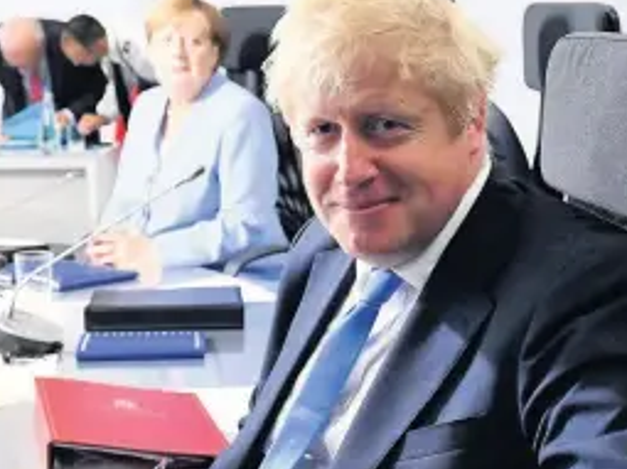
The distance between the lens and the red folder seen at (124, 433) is 310cm.
